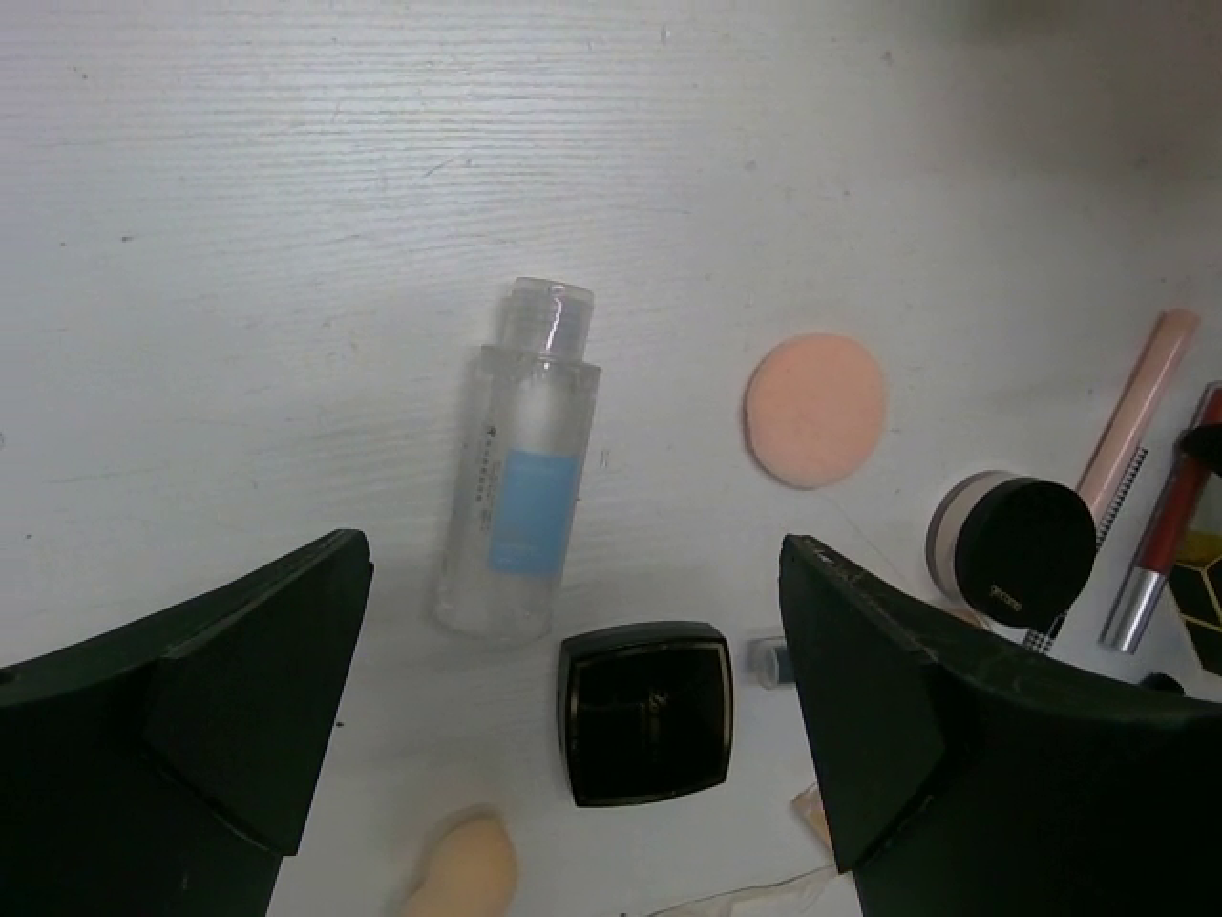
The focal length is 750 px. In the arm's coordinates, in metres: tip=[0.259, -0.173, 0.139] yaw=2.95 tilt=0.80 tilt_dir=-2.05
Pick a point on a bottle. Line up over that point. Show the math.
Bottle: at (527, 434)
Where the gripper would land: (503, 485)
Gap right in the picture ≈ 0.008 m
Gap up in the picture ≈ 0.016 m
Picture right, in the arm's axes = (cos(yaw), sin(yaw)) = (cos(2.95), sin(2.95)) = (-0.982, 0.190)
Picture up, in the arm's axes = (-sin(yaw), cos(yaw)) = (-0.190, -0.982)
Move = gap right × picture right + gap up × picture up = 0.008 × (-0.982, 0.190) + 0.016 × (-0.190, -0.982) = (-0.011, -0.014) m
New position = tip + move = (0.259, -0.173) + (-0.011, -0.014) = (0.248, -0.187) m
Length of the move = √((-0.011)² + (-0.014)²) = 0.018 m
Already lined up (within 0.02 m)? 0.018 < 0.02, so yes
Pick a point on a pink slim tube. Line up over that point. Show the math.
Pink slim tube: at (1173, 333)
Where the gripper would land: (503, 485)
Gap right in the picture ≈ 0.299 m
Gap up in the picture ≈ 0.053 m
Picture right, in the arm's axes = (cos(yaw), sin(yaw)) = (cos(2.95), sin(2.95)) = (-0.982, 0.190)
Picture up, in the arm's axes = (-sin(yaw), cos(yaw)) = (-0.190, -0.982)
Move = gap right × picture right + gap up × picture up = 0.299 × (-0.982, 0.190) + 0.053 × (-0.190, -0.982) = (-0.304, 0.005) m
New position = tip + move = (0.259, -0.173) + (-0.304, 0.005) = (-0.045, -0.168) m
Length of the move = √((-0.304)² + 0.005²) = 0.304 m
Already lined up (within 0.02 m)? 0.304 ≥ 0.02, so no
